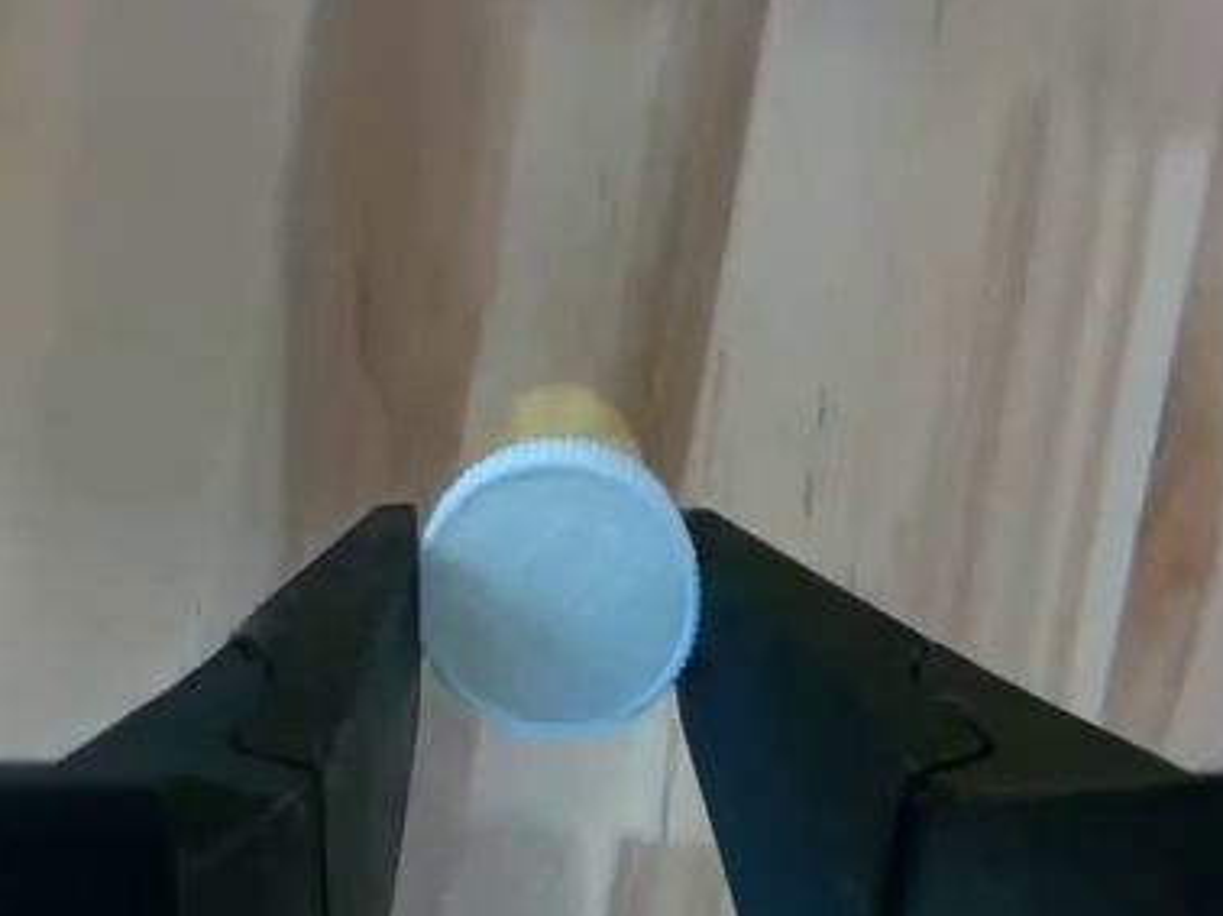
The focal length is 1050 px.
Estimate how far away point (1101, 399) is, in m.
0.209
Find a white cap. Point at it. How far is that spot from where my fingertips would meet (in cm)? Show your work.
Where the fingertips would meet: at (563, 561), depth ≈ 11.0 cm
White cap: at (554, 590), depth ≈ 9.3 cm
Ahead = object depth - fingertip depth = 9.3 - 11.0 = -1.7 cm
Right of the fingertips ≈ -0.2 cm
Down from the fingertips ≈ 0.0 cm
Distance = √(ahead² + right² + down²) = √((-1.7)² + (-0.2)² + 0.0²) = 1.7 cm
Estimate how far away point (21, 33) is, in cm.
21.7
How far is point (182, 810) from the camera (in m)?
0.036
